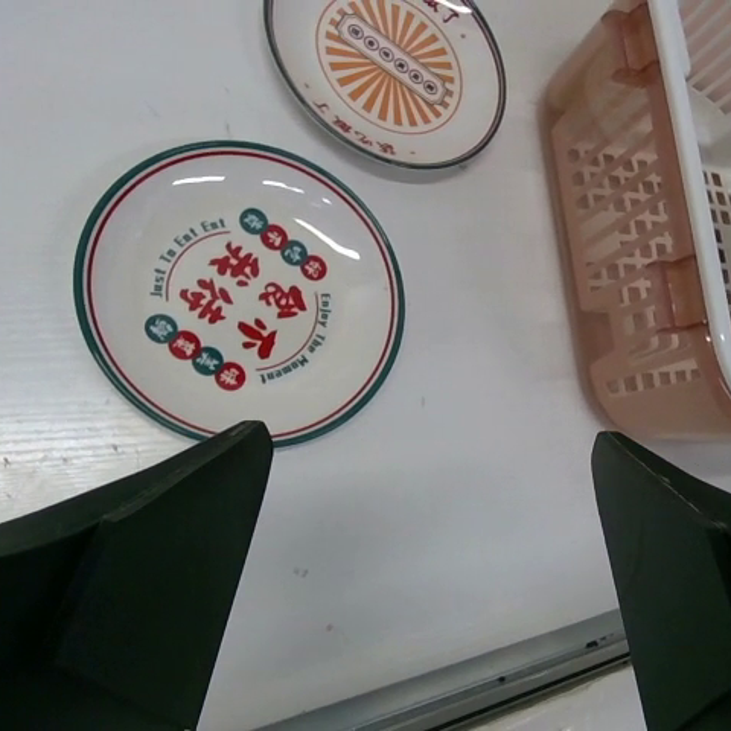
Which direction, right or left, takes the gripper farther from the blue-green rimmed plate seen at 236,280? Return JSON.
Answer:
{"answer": "right"}
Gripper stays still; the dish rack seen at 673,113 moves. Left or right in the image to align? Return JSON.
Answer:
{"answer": "left"}
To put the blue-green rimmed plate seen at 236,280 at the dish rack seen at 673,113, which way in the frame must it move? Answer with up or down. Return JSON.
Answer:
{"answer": "up"}
